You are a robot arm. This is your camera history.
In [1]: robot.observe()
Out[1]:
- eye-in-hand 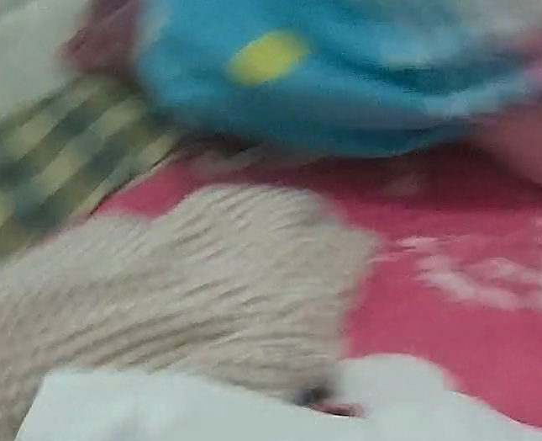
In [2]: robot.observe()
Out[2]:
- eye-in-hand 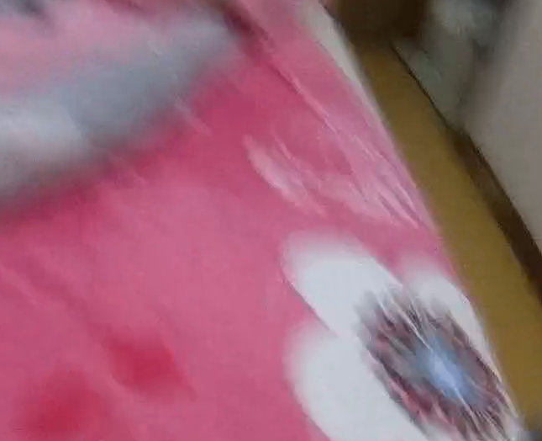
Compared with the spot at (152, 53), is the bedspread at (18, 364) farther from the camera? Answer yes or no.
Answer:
no
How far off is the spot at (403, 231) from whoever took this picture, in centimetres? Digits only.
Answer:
53.8
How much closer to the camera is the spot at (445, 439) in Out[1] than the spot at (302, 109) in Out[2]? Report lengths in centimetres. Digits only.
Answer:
35.5
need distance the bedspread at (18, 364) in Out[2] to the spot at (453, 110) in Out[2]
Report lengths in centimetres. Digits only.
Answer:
165.1
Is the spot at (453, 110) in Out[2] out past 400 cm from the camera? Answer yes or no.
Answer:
no
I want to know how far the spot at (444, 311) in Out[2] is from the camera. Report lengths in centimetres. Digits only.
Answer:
46.2
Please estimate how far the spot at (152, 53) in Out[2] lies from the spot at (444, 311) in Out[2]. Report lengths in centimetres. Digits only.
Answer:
35.5
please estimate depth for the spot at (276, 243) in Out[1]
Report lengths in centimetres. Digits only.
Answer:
43.2
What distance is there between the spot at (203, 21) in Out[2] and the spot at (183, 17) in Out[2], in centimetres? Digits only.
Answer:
3.2
